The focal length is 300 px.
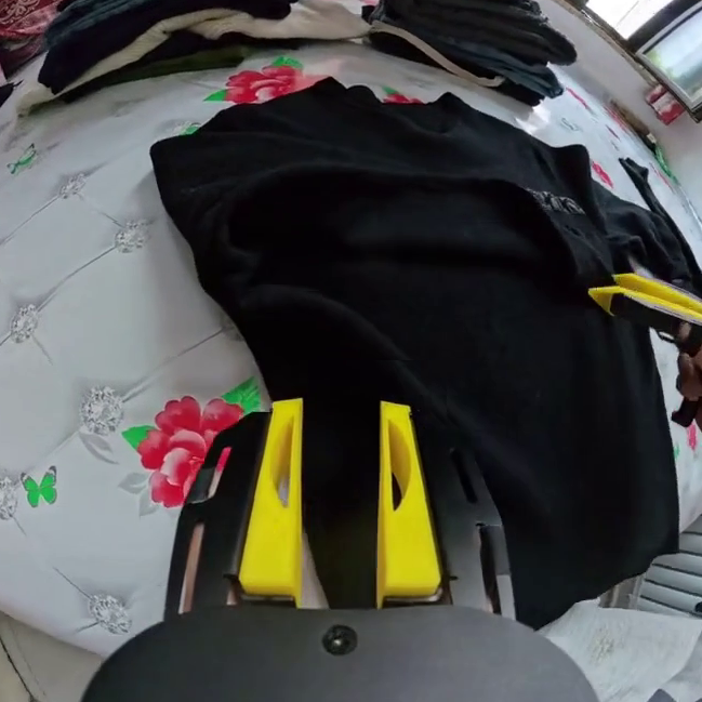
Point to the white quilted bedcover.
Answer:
[40, 308]

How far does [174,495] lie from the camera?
134mm

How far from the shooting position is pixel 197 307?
0.168 meters

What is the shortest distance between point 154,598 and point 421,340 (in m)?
0.223

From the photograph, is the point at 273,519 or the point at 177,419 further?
the point at 177,419

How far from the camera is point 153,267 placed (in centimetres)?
16.9

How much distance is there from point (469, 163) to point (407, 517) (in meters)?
0.306

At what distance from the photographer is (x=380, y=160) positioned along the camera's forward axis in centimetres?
23.3

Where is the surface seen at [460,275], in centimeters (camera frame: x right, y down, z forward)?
(7.9, -5.7, 21.3)

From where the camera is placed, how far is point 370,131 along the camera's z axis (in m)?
0.237

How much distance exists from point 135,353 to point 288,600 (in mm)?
160

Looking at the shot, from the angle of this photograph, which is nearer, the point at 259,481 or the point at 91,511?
the point at 259,481

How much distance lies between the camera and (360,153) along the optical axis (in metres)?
0.233

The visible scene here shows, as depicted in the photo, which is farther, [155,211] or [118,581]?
[155,211]

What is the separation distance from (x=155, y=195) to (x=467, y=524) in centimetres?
26.5

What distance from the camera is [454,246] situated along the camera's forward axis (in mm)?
214

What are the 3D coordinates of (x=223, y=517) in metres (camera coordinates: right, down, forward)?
(-0.034, 0.042, 0.067)

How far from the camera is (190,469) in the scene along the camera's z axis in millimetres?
140
